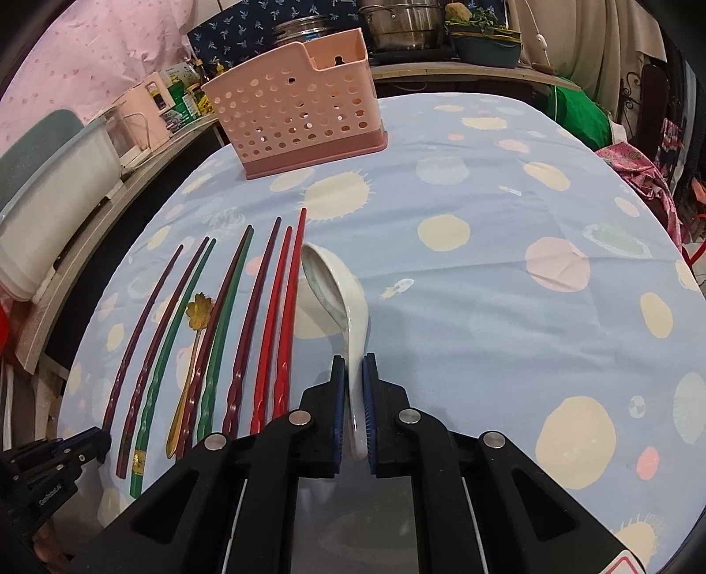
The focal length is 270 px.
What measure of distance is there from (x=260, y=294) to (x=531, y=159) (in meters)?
0.278

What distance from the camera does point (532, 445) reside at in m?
0.088

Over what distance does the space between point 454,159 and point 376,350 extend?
19.9 centimetres

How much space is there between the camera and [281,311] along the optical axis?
0.168 metres

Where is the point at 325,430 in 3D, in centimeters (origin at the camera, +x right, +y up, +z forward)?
(-0.8, -3.8, 7.2)

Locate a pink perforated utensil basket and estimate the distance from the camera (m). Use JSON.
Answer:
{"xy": [291, 110], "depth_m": 0.235}

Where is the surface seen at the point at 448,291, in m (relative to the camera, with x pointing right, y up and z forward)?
(0.052, 0.003, 0.147)

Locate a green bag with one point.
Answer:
[578,115]

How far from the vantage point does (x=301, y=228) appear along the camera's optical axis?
0.691 feet

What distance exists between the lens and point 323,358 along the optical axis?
0.466 ft

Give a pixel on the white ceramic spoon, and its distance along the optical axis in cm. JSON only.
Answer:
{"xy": [339, 287], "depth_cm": 13.5}

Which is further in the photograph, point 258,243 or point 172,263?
point 172,263

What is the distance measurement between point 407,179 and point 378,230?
0.068 meters

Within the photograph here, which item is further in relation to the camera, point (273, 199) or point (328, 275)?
point (273, 199)

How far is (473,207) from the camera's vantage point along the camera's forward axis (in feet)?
0.591

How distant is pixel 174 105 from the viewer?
1.781 ft

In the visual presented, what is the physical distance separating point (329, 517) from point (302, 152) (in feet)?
1.067

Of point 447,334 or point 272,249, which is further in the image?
point 272,249

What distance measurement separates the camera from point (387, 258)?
172 millimetres

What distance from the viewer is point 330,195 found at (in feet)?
0.759
